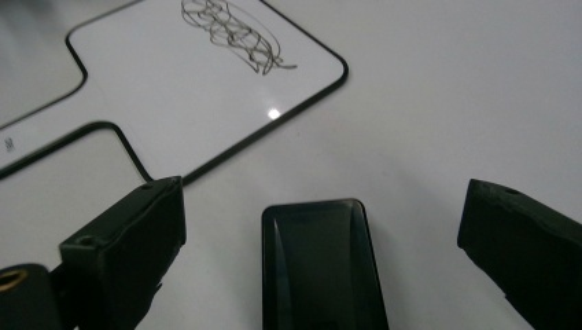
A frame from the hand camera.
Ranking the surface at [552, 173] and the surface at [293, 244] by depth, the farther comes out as the surface at [552, 173].
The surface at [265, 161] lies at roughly 0.18 m from the camera.
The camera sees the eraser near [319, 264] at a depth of 0.13 m.
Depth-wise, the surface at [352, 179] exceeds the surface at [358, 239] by 0.04 m.
